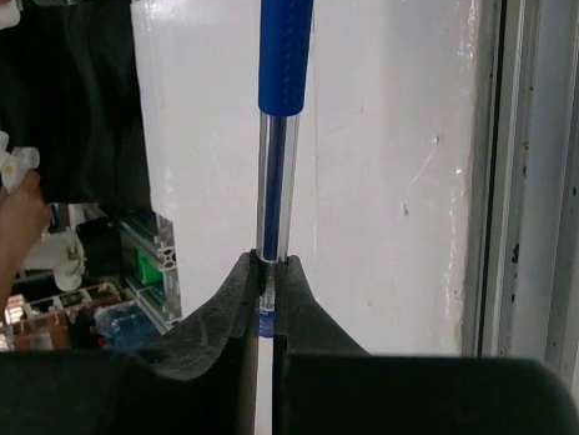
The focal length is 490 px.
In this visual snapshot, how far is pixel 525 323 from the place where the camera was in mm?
267

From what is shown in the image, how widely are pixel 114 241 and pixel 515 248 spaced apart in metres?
0.808

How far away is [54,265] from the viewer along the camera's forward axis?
3.032 ft

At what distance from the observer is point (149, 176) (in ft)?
2.711

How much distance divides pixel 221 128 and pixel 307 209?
17.0 centimetres

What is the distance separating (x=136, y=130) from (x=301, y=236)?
0.536 metres

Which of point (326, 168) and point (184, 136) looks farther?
point (184, 136)

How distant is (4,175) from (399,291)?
0.736 m

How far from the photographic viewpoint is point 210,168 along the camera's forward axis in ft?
1.882

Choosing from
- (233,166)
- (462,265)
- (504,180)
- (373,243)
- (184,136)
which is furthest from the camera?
(184,136)

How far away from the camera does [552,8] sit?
22.1 centimetres

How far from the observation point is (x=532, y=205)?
250 millimetres

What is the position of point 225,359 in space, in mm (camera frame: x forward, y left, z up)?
(74, 10, -21)

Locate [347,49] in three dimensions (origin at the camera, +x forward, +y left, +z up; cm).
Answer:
(33.3, -4.0, 11.6)

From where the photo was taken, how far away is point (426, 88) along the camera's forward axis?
0.283 metres

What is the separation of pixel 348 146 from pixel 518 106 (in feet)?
0.424

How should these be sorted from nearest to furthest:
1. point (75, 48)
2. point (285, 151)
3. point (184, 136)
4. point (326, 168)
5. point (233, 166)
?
point (285, 151) < point (326, 168) < point (233, 166) < point (184, 136) < point (75, 48)

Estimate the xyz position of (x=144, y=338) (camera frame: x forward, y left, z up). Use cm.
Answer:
(416.7, 123.1, -101.7)

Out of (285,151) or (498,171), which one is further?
(498,171)

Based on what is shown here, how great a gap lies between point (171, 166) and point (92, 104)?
0.920 ft

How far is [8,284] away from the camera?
2.547 ft

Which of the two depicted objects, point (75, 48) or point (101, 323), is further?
point (101, 323)

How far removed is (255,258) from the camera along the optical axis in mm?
138
